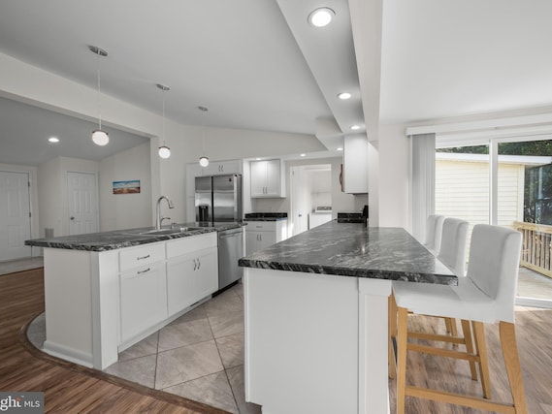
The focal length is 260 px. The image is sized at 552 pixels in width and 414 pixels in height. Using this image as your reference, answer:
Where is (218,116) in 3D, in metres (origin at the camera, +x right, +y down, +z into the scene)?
(-0.94, -1.51, 4.40)

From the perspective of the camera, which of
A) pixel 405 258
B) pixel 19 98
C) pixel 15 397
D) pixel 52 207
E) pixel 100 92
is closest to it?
pixel 405 258

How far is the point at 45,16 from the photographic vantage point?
7.10ft

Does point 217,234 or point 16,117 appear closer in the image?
point 217,234

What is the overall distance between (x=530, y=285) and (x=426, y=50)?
3.05 m

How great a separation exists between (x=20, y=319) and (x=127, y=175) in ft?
13.0

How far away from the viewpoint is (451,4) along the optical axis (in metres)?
1.26

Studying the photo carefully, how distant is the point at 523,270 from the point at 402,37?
10.4ft

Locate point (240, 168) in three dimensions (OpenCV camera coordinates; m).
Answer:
(-0.67, -0.75, 5.04)

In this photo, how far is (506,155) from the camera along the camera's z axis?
296 centimetres

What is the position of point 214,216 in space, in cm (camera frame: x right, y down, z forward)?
(-116, 19, 507)

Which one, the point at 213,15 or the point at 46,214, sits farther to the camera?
the point at 46,214

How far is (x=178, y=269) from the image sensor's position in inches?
103

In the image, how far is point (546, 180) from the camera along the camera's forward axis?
2845 millimetres

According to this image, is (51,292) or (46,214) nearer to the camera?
(51,292)

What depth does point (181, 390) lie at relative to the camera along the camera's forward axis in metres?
1.68

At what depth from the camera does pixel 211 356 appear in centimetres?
204

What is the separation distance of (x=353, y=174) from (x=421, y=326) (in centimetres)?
198

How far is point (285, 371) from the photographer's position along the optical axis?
1.33 metres

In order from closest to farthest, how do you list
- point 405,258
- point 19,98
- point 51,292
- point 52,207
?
point 405,258 < point 51,292 < point 19,98 < point 52,207

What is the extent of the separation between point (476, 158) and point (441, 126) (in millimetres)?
669

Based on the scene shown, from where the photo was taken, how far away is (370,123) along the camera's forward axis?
7.98 feet

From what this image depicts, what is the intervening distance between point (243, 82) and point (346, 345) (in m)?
2.65
